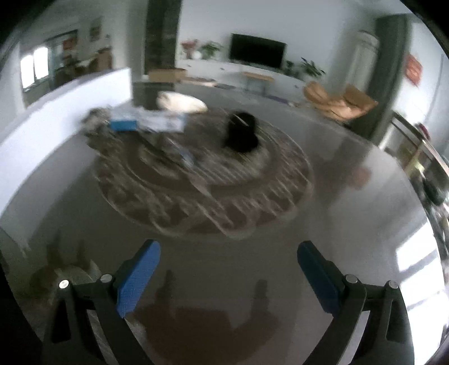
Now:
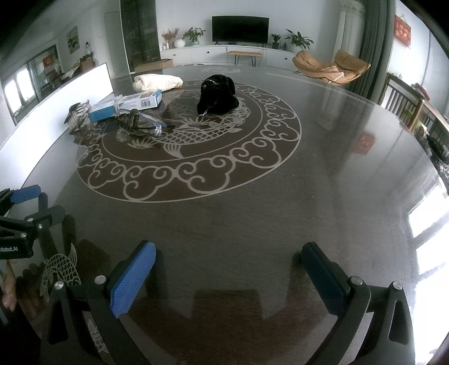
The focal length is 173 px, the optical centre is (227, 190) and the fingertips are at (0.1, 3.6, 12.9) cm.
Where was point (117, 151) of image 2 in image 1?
[141, 173]
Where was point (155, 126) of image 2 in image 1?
[181, 155]
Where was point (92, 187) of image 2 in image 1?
[115, 207]
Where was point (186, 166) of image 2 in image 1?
[213, 204]
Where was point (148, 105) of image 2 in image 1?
[173, 129]
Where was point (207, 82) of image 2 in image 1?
[235, 118]
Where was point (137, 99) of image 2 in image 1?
[162, 119]
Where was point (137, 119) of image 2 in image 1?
[162, 141]
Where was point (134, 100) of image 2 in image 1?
[159, 120]
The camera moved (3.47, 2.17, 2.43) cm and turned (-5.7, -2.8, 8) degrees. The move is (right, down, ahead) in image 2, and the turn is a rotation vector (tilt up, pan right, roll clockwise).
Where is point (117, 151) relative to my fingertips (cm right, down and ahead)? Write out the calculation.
Same point in image 1: (141, 173)
Lens distortion: too large to triangulate
Depth ~ 18.6 cm
Right of the camera ~ -14.3 cm
Down from the camera ~ -5.1 cm
Offset = (right, down, depth) - fingertips = (-14.3, -5.1, 18.6) - (0.1, 3.6, 12.9) = (-14.4, -8.7, 5.7) cm
Would the fingertips close on that exact spot? no
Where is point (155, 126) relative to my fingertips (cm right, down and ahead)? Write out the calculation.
Same point in image 1: (181, 155)
Lens distortion: too large to triangulate
Depth ~ 20.4 cm
Right of the camera ~ -9.6 cm
Down from the camera ~ -8.6 cm
Offset = (right, down, depth) - fingertips = (-9.6, -8.6, 20.4) - (0.1, 3.6, 12.9) = (-9.7, -12.2, 7.5) cm
Would the fingertips close on that exact spot? no
